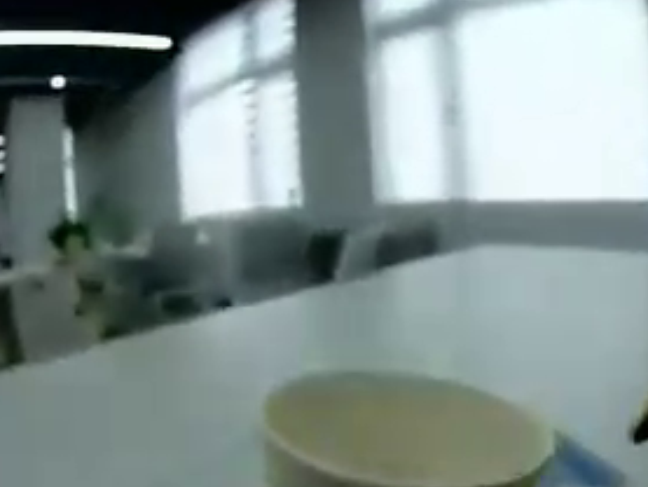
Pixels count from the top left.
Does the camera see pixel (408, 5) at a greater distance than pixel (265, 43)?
nope
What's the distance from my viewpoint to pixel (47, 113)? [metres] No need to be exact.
From where the picture was taken, pixel (47, 113) is about 4.9 m away.
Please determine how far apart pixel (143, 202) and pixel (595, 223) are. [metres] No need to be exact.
The straight-line distance between pixel (143, 202) and pixel (595, 223) is 4.5 m.
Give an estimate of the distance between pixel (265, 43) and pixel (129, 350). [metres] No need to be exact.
Measured in 3D, the distance from pixel (265, 43) to pixel (129, 350) is 3.2 m.
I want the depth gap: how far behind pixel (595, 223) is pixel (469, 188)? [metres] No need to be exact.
The depth of pixel (469, 188) exceeds that of pixel (595, 223) by 0.5 m.
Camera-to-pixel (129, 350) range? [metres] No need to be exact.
The scene depth at pixel (129, 350) is 0.9 m.
